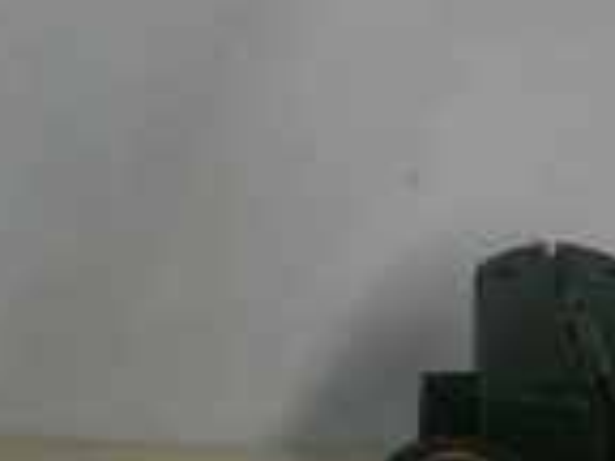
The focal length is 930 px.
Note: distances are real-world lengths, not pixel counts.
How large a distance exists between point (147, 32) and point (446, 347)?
59mm

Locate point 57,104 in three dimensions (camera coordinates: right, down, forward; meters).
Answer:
(-0.032, -0.016, 0.129)

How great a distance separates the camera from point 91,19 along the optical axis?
0.438ft

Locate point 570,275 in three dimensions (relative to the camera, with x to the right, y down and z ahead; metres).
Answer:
(0.027, 0.005, 0.094)

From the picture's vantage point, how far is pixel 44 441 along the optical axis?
114 millimetres

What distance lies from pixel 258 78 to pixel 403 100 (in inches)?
0.79

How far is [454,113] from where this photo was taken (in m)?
0.13

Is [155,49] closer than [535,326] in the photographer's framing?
No

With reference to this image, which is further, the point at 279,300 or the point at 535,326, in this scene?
the point at 279,300

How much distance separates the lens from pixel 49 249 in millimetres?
122

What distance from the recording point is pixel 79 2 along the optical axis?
0.13 m

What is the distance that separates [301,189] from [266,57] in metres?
0.02

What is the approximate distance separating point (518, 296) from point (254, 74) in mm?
56

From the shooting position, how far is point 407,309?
0.393ft

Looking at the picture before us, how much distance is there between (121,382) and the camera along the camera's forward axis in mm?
117

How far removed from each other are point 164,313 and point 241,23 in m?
0.04

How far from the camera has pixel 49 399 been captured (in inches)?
4.57

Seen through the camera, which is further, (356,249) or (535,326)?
(356,249)

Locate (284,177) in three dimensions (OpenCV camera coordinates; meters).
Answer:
(-0.003, -0.007, 0.126)

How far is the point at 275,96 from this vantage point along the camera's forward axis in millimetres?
130
